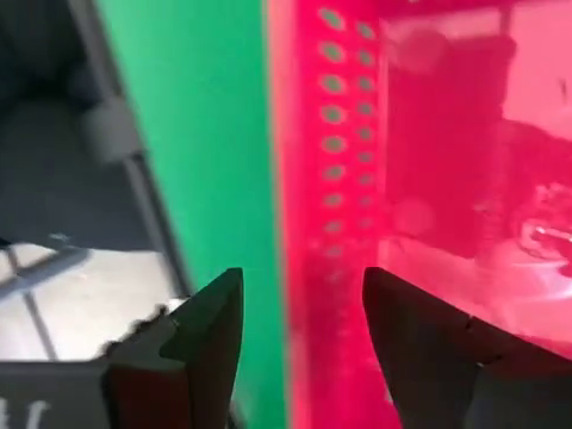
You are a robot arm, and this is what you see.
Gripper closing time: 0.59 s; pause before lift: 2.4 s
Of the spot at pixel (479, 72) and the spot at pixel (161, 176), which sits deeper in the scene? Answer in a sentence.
Seen from the camera, of the spot at pixel (479, 72) and the spot at pixel (161, 176) the further one is the spot at pixel (161, 176).
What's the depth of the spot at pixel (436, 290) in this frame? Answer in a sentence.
The spot at pixel (436, 290) appears at a camera distance of 14.6 cm.
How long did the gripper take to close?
0.59 s
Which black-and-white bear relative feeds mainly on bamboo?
The giant panda
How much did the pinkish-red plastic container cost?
The photo can't tell us its price.
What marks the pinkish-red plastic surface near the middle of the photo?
Rows of small oval holes
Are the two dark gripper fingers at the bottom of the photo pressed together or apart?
The two gripper fingers are apart, with a gap between them.
